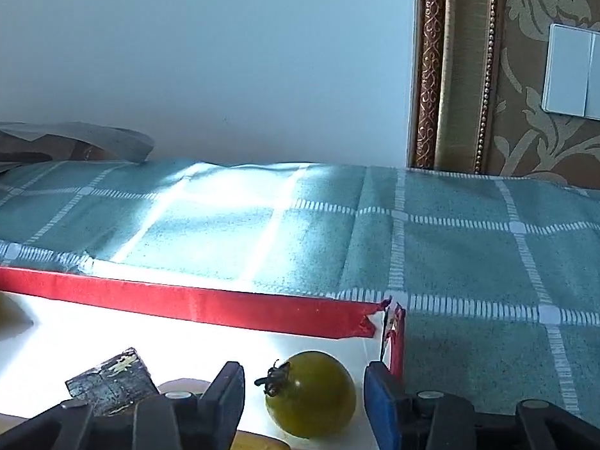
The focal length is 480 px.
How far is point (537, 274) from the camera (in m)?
0.28
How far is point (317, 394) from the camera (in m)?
0.15
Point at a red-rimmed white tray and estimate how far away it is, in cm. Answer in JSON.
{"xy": [61, 324], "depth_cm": 23.0}
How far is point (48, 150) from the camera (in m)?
0.50
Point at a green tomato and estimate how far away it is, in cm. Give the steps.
Location: (310, 393)
Edges: (272, 418), (349, 375)
Apparent size = sqrt((349 - 272)^2 + (418 - 375)^2) = 88 px
Physical size ≈ 2.9 cm
Depth = focal length * physical size / apparent size = 480 * 2.9 / 88 = 15.8 cm
